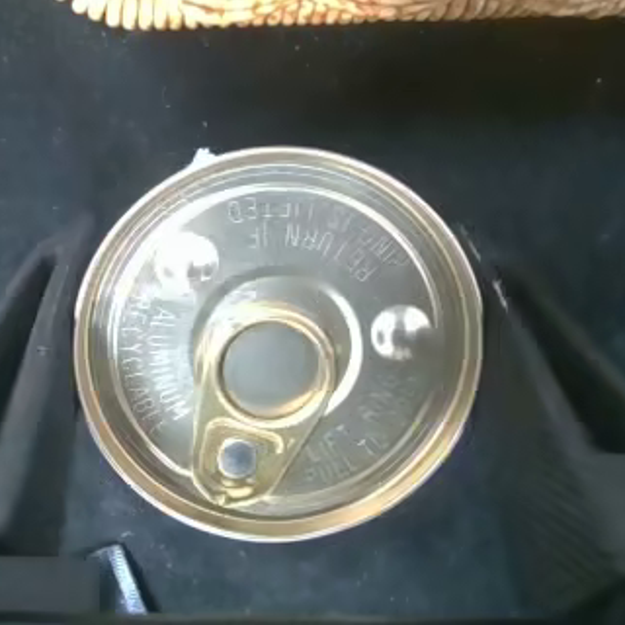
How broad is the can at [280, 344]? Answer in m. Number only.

0.071

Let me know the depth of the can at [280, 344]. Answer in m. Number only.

0.108

